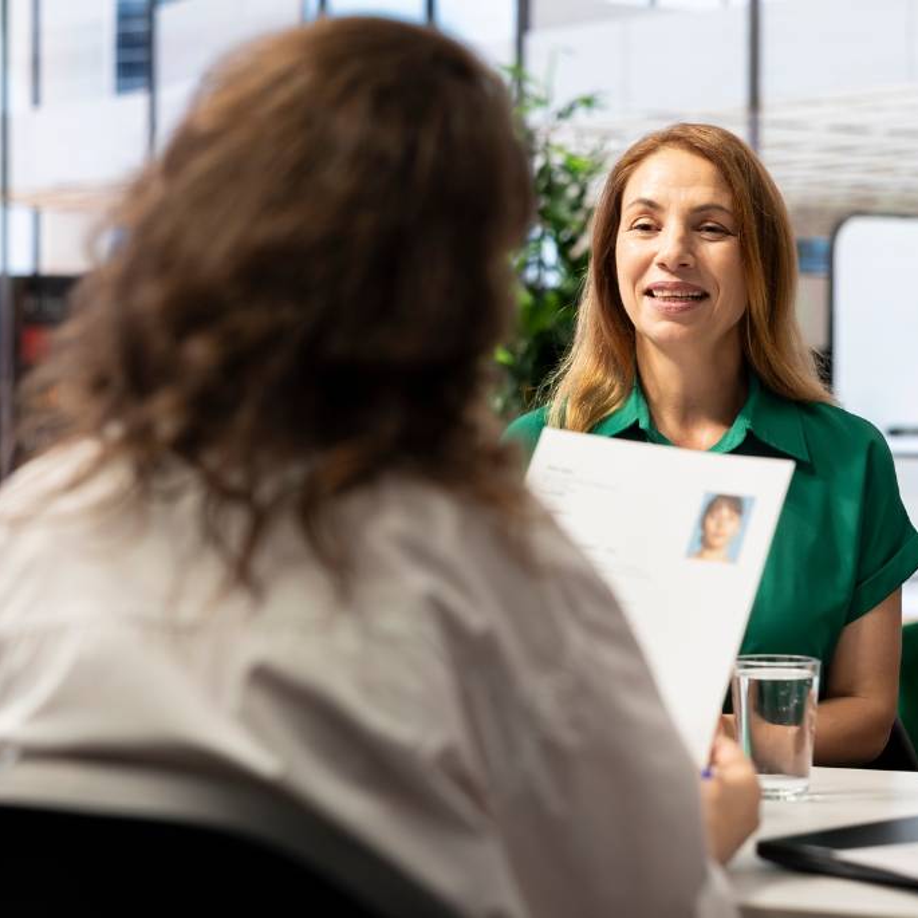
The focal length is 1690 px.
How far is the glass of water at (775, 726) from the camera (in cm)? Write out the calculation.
Opposite edges: (777, 655), (768, 798)
Real size ≈ 14.0 cm
Apparent size = sqrt((777 - 768)^2 + (798 - 655)^2) = 143 px
Depth = focal length * real size / apparent size = 1690 * 14.0 / 143 = 165.5 cm
